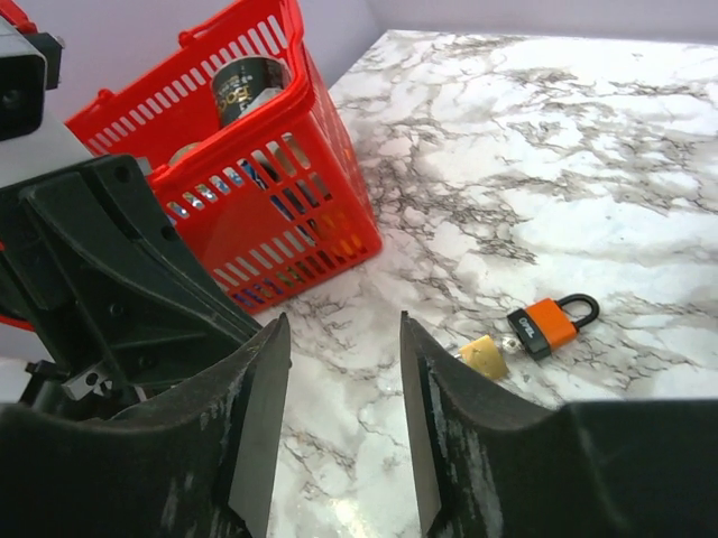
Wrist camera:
How far away does the spot at pixel (624, 239) sit from the point where this was shot in cm? Digits only.
40.5
Is the spot at pixel (158, 259) located more distant from the camera compared to the spot at pixel (664, 113)?
No
Is the spot at pixel (539, 222) further back in the scene than the spot at pixel (175, 198)?
Yes
